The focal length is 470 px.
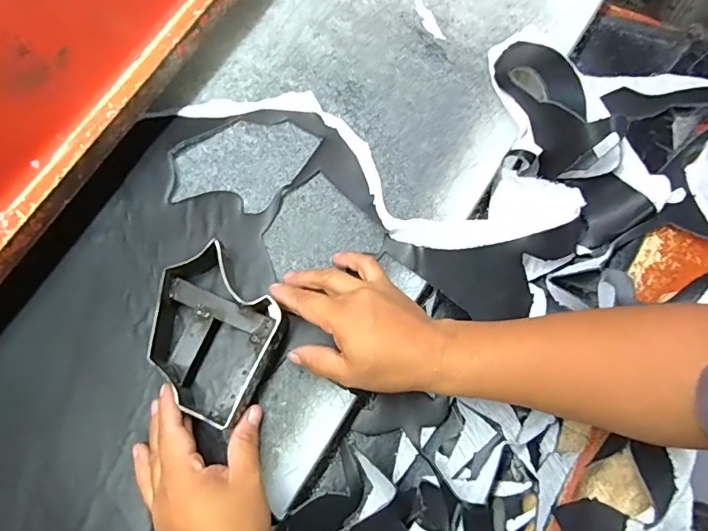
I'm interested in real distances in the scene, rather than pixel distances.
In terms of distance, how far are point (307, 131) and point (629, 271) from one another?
33.1 centimetres

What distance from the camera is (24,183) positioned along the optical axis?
38.3cm

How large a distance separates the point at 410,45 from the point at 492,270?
0.836 ft

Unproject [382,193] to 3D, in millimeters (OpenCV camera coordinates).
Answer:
(26, -67, 440)

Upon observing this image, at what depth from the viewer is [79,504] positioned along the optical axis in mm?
374

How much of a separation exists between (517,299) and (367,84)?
261 millimetres

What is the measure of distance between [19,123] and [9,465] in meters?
0.280

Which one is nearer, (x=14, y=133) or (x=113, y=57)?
(x=14, y=133)

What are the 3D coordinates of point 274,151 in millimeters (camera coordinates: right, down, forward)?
(-79, -113, 465)

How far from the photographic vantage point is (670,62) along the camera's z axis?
0.483m

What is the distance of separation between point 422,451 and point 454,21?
0.431m

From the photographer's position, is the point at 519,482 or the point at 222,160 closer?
the point at 519,482

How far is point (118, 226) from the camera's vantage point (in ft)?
1.465

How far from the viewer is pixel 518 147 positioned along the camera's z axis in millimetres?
461

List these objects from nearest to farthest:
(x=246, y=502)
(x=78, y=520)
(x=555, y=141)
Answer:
(x=246, y=502)
(x=78, y=520)
(x=555, y=141)

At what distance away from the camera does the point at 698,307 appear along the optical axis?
311 mm

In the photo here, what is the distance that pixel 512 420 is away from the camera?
383 mm

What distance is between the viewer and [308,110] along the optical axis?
18.21 inches

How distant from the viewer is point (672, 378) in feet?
0.968

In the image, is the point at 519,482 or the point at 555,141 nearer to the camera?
the point at 519,482

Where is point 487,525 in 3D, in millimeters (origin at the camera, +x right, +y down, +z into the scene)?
(101, 197, 355)

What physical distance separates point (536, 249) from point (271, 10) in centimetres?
38.1

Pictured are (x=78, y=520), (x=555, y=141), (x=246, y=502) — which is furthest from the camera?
(x=555, y=141)
